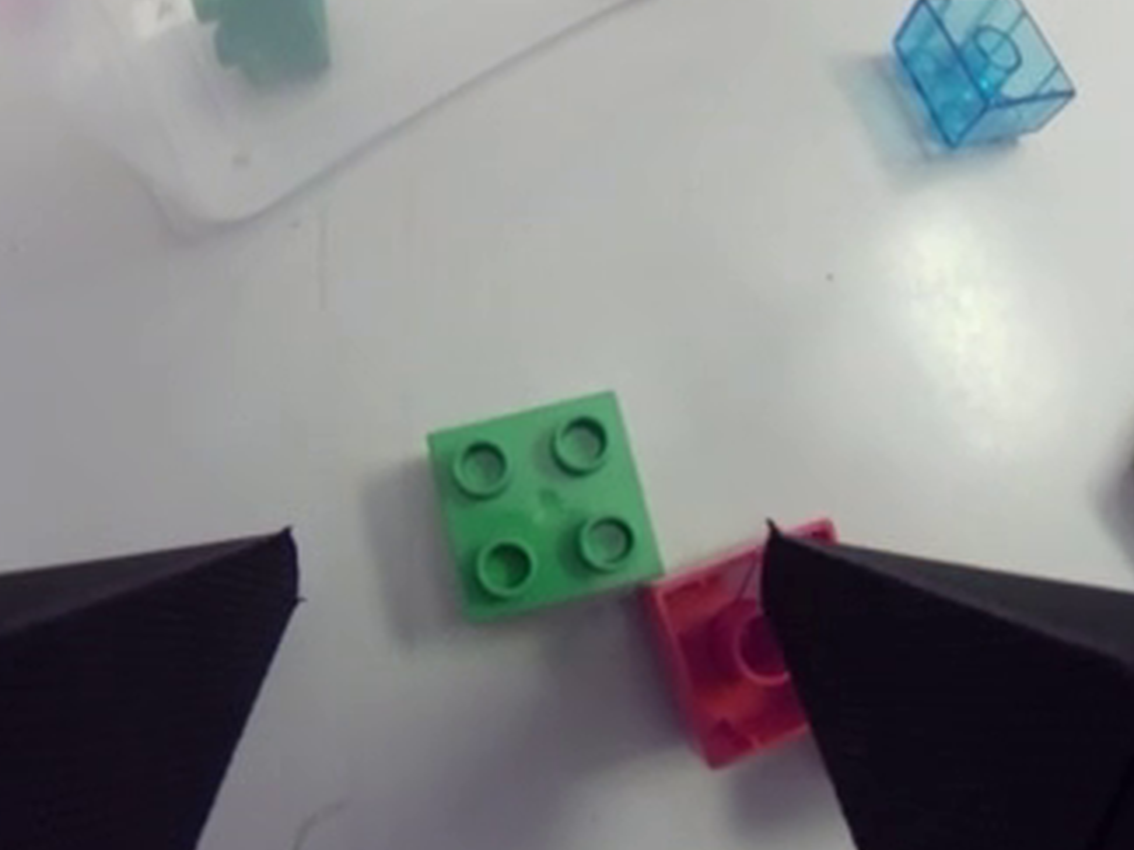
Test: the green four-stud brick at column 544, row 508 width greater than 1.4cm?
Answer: yep
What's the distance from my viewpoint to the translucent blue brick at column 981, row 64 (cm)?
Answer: The camera sees the translucent blue brick at column 981, row 64 at a depth of 15cm.
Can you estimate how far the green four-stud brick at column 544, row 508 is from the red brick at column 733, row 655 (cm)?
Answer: A straight line from the red brick at column 733, row 655 to the green four-stud brick at column 544, row 508 would be 4cm long.
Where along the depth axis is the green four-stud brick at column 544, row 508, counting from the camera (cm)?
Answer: Looking through the camera, the green four-stud brick at column 544, row 508 is about 12cm away.
